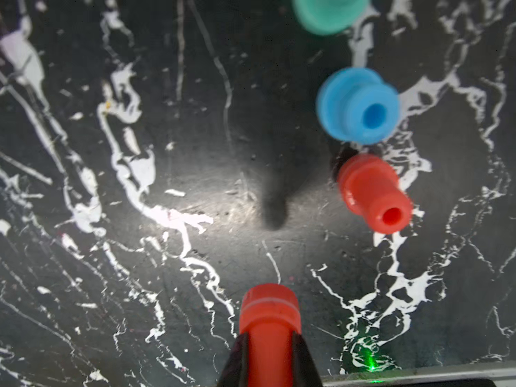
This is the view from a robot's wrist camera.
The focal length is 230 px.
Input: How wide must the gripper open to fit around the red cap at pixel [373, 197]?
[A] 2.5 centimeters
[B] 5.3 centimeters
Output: A
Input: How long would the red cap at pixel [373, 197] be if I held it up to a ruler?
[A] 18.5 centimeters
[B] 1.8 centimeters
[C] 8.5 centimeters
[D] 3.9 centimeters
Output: D
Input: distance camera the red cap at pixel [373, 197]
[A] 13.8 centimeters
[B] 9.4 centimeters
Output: B
